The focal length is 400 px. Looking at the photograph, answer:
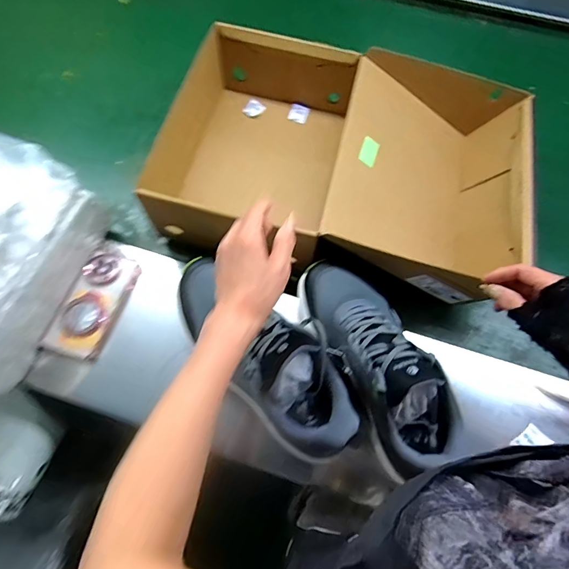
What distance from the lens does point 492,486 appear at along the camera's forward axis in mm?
258

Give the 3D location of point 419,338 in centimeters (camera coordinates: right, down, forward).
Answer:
(19.8, 7.9, 58.3)

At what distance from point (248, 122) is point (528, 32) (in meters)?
0.717

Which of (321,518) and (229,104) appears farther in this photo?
(229,104)

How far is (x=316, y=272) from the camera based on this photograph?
0.564m

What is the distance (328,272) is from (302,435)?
217 millimetres

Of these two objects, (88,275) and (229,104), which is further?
(229,104)

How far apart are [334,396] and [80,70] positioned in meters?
0.860

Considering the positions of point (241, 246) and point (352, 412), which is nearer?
point (241, 246)

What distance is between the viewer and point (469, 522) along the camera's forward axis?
0.735 feet

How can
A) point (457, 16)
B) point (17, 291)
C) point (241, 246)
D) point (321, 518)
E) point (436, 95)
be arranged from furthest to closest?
point (457, 16) → point (436, 95) → point (321, 518) → point (17, 291) → point (241, 246)

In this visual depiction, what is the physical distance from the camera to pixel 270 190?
0.864 m

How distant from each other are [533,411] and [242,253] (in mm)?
458

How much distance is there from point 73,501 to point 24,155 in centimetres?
70.1

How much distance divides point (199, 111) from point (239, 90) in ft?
0.332

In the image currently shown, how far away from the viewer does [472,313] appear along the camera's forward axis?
0.632 m

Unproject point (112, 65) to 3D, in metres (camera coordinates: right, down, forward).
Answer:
(-0.371, -0.475, 0.877)

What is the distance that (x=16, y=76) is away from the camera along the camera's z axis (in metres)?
0.853

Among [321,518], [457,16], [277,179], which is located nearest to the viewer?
[321,518]

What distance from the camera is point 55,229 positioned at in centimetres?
54.3

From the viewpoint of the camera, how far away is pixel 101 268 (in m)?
0.616

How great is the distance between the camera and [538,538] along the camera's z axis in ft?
0.534

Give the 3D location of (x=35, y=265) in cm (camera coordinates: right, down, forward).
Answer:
(-31.9, -2.4, 52.8)
